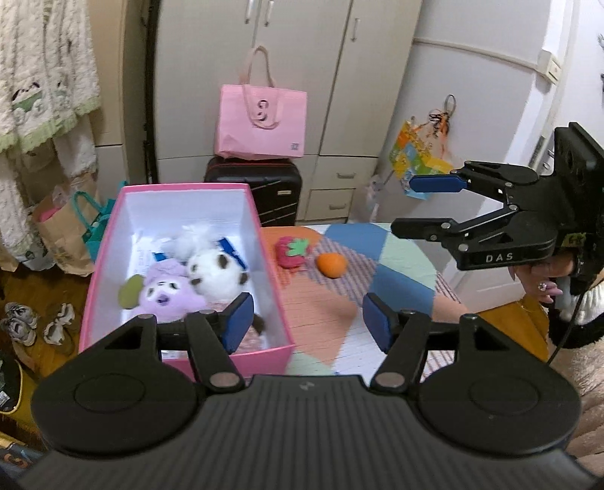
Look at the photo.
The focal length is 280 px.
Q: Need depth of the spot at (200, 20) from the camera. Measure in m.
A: 0.715
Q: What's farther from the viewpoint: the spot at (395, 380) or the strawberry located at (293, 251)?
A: strawberry located at (293, 251)
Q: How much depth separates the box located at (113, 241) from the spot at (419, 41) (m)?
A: 0.696
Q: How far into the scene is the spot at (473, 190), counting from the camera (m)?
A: 0.238
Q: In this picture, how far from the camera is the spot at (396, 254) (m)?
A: 0.554
